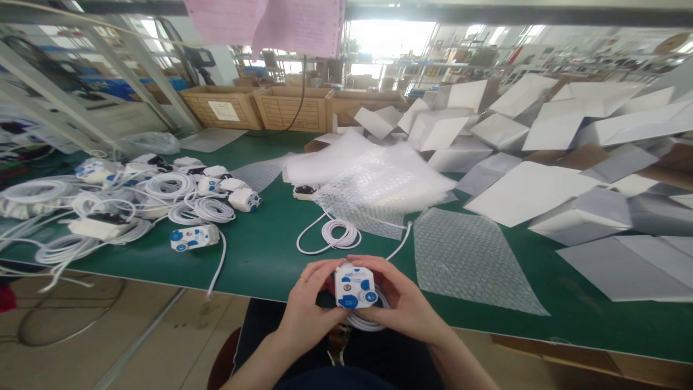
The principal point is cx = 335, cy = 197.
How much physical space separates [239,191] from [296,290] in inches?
12.04

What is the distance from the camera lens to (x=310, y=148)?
2.024 feet

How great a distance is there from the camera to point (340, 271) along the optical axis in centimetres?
23.9

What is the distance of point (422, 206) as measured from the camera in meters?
0.39

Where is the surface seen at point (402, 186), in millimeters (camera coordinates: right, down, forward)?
(138, -30, 356)

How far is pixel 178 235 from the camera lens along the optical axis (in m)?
0.32

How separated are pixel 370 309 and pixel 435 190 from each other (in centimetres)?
30.6

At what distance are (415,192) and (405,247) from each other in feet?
0.51

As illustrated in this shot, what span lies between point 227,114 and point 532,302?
1182 millimetres

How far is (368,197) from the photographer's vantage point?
0.36 meters

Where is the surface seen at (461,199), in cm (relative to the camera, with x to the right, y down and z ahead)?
(36.0, 0.8, 48.9)

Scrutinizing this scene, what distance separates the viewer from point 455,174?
614 millimetres

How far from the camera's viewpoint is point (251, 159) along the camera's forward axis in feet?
3.52

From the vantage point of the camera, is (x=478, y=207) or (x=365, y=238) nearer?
(x=365, y=238)

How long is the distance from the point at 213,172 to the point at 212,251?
10.63 inches

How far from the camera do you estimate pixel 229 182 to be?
42.9cm

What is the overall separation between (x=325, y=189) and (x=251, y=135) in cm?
75.8

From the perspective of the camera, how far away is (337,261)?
252mm

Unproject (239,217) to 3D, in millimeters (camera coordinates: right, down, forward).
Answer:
(-236, 64, 421)

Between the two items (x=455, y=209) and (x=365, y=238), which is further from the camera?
(x=455, y=209)
